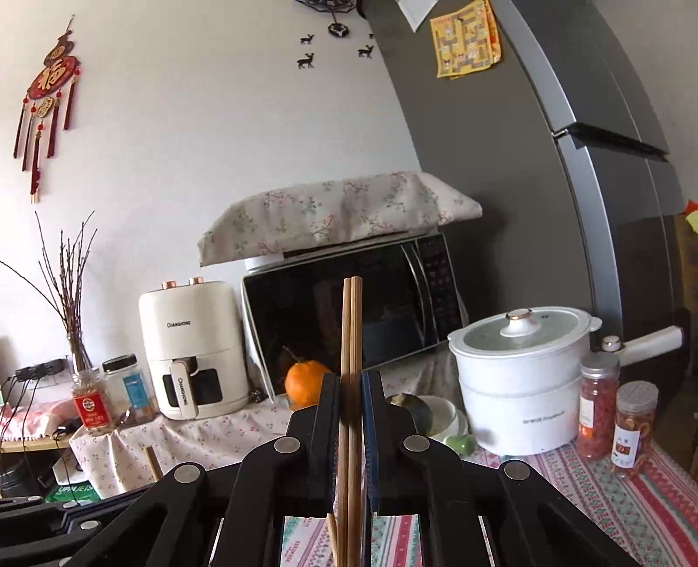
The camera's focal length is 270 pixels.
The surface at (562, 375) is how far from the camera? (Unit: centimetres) 35.2
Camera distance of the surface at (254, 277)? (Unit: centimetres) 60.2
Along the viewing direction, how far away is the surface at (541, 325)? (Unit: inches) 17.5
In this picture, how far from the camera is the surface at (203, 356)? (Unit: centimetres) 62.6
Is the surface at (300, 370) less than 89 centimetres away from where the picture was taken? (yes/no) yes
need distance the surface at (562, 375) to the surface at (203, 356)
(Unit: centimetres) 65.8
